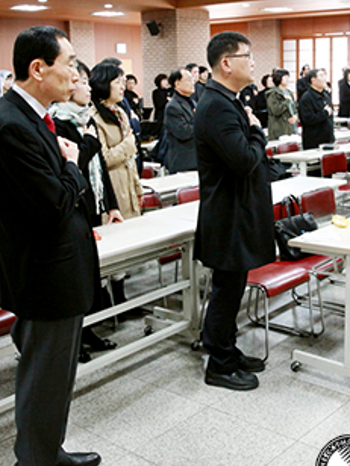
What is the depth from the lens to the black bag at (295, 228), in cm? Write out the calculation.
Edges: (299, 201), (281, 260)
True size across the line of sight ≈ 35.9 cm
Size in pixels = √((299 − 281)² + (260 − 201)²) = 62 px
Focal length ≈ 680 px
Depth = focal length × true size / size in pixels = 680 × 35.9 / 62 = 393.7 cm
